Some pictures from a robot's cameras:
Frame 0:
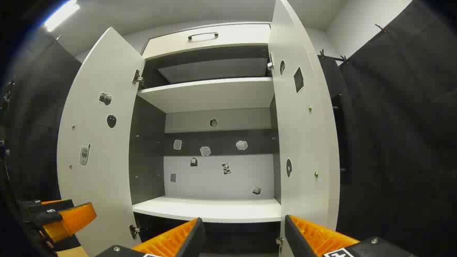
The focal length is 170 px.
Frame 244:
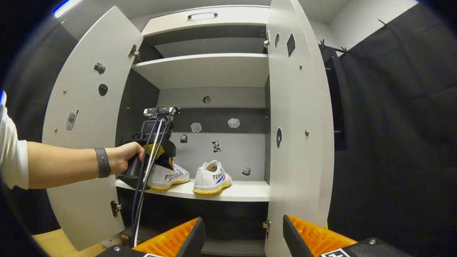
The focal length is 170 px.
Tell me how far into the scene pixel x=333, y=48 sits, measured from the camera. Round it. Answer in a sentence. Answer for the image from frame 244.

It's about 94 centimetres away.

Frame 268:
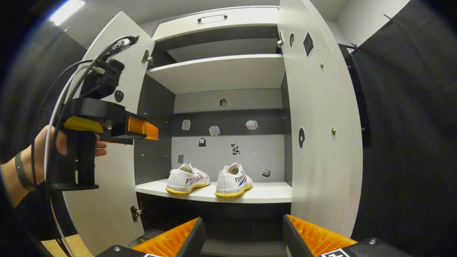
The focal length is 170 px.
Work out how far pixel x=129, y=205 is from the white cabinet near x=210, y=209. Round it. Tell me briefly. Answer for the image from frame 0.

Somewhere around 28 centimetres.

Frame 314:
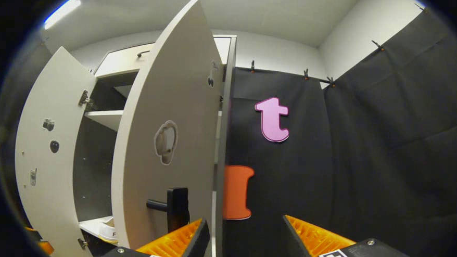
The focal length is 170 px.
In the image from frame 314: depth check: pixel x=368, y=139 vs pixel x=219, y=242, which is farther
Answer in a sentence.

Pixel x=368, y=139 is deeper.

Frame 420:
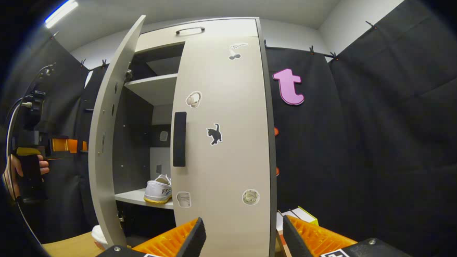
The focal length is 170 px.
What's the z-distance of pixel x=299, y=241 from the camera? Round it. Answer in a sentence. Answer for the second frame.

I'd say 8 centimetres.

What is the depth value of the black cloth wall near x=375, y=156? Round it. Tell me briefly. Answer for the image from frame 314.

Close to 49 centimetres.

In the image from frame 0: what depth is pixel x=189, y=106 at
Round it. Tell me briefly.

Around 72 centimetres.

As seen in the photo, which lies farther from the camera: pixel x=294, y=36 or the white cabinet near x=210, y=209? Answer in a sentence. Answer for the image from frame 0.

My answer is the white cabinet near x=210, y=209.

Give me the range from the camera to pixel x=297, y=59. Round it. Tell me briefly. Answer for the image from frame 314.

Estimated at 168 centimetres.

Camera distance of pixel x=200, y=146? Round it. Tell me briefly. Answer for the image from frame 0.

About 74 centimetres from the camera.

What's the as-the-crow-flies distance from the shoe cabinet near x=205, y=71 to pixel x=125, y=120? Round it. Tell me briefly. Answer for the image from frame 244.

Around 35 centimetres, point to point.

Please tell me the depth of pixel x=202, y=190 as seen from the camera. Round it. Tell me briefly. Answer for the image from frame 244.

Approximately 37 centimetres.

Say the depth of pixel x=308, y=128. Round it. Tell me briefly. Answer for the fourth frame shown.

Somewhere near 83 centimetres.

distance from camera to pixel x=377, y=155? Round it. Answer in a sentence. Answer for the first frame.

That's 60 centimetres.

